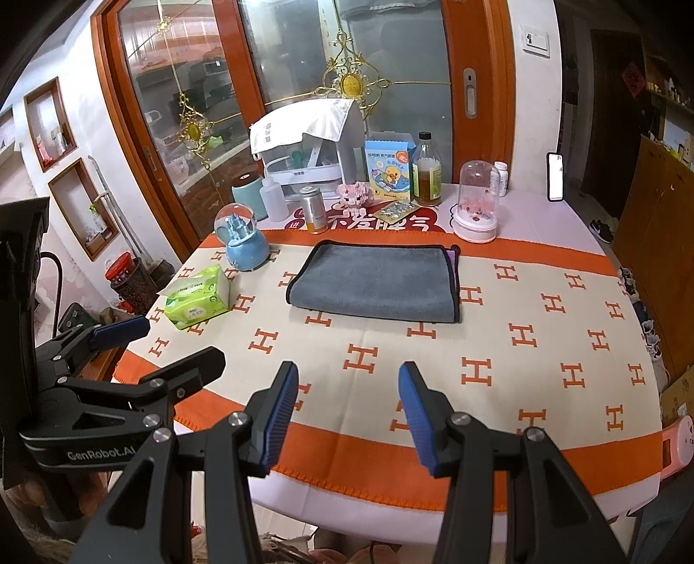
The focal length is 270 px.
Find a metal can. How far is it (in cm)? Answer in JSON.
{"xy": [312, 198], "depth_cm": 57.4}
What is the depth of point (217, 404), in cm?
36.7
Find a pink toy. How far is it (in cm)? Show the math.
Location: (355, 196)
Opposite edges: (339, 202), (372, 197)
Span in the image = √((372 − 339)² + (202 − 197)²) = 33 px
True span ≈ 8.5 cm
Distance = focal length × true span ÷ span in the image = 270 × 8.5 ÷ 33 = 69.5 cm
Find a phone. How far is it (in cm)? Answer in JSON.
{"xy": [555, 165], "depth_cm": 55.5}
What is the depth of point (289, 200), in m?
0.797
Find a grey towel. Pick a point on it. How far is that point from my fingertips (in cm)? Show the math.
Where the fingertips would meet: pixel (350, 371), depth ≈ 12.9 cm
Grey towel: pixel (381, 283), depth ≈ 47.5 cm
Forward = object depth − fingertip depth = 47.5 − 12.9 = 34.6 cm
Right of the fingertips ≈ 6.0 cm
Down from the fingertips ≈ -6.4 cm
Straight-line distance = √(forward² + right² + down²) = √(34.6² + 6.0² + (-6.4)²) = 35.7 cm
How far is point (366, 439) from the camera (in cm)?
30.7
